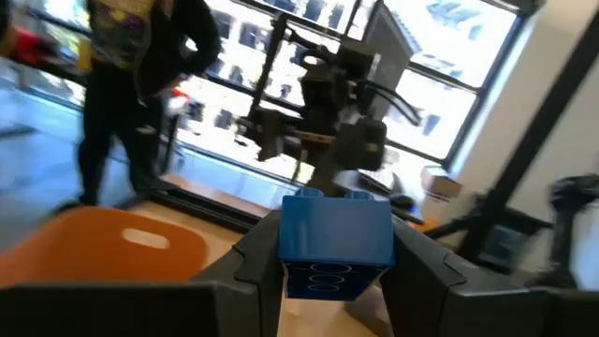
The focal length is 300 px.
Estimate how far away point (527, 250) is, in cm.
319.2
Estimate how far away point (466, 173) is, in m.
2.954
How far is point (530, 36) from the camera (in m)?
2.685
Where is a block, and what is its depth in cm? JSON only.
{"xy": [334, 238], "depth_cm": 8.1}
